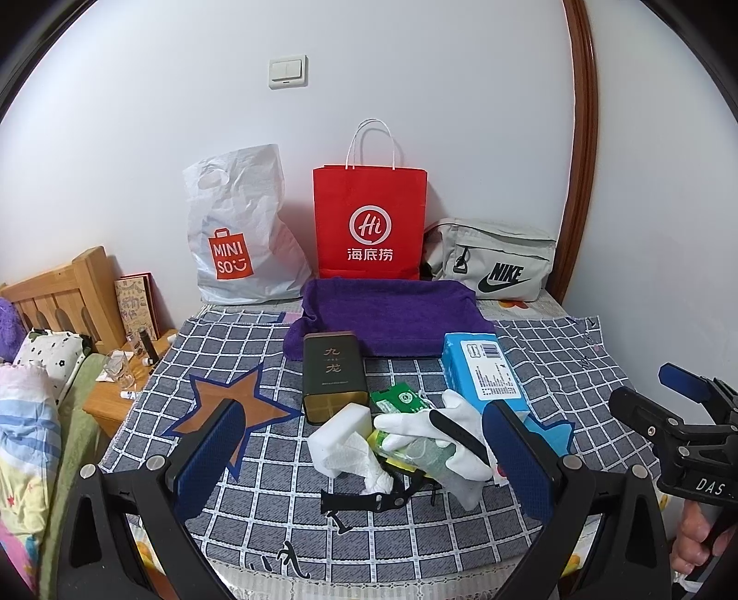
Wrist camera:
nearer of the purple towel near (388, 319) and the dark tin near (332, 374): the dark tin
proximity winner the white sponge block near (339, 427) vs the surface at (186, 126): the white sponge block near (339, 427)
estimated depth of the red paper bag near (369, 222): 55.5 cm
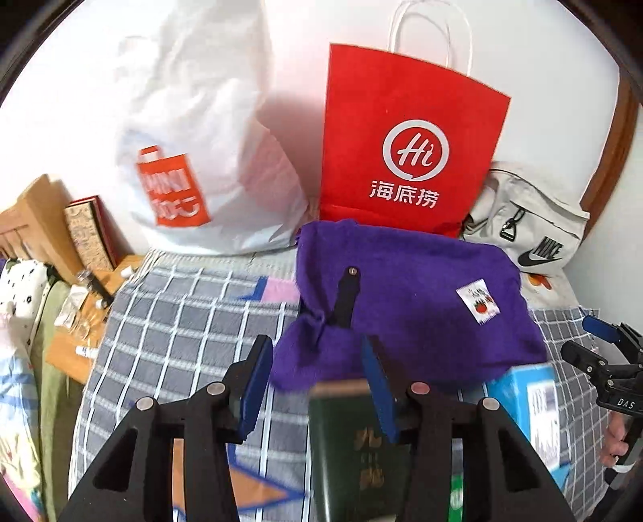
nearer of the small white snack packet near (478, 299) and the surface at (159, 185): the surface at (159, 185)
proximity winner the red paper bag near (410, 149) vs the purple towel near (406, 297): the red paper bag
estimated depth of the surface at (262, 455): 18.2 cm
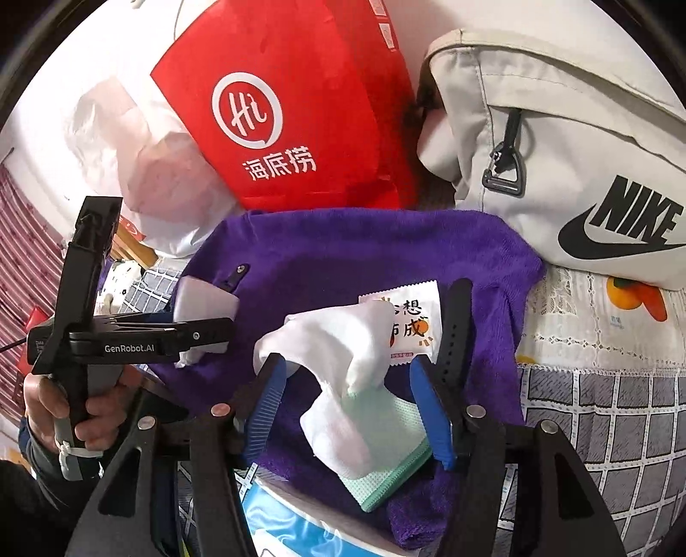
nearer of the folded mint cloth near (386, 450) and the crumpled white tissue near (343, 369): the folded mint cloth
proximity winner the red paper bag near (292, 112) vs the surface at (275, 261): the red paper bag near (292, 112)
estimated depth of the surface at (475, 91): 12.6 cm
